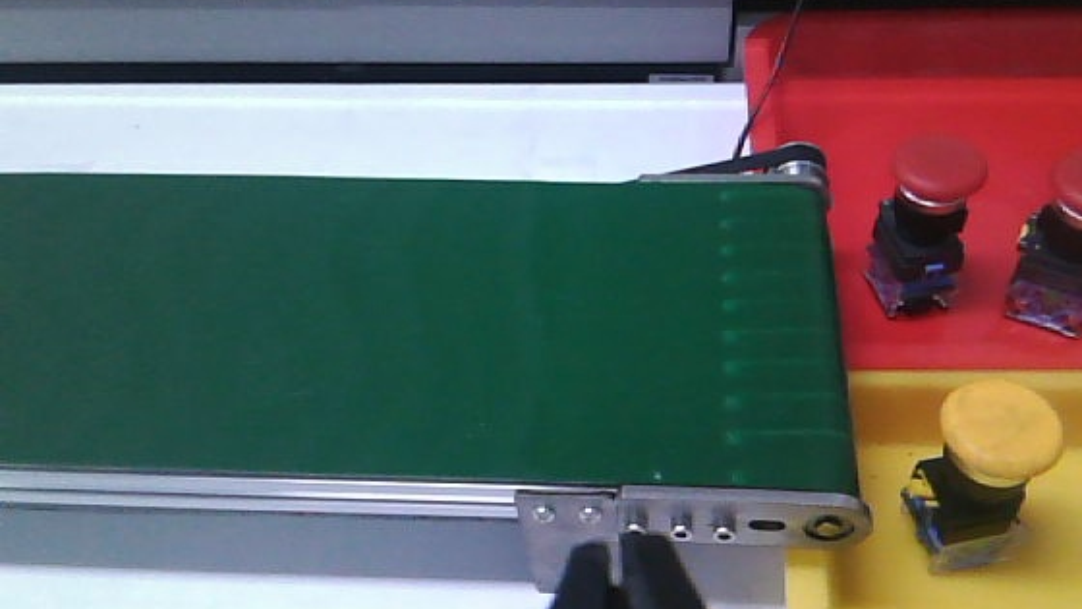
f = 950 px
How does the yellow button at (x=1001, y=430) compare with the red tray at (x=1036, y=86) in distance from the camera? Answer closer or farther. closer
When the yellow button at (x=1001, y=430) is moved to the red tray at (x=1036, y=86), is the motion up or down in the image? up
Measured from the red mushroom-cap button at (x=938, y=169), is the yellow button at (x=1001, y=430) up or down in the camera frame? down
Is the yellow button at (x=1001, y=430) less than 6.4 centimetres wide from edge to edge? yes
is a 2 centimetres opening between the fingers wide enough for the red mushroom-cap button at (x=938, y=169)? no
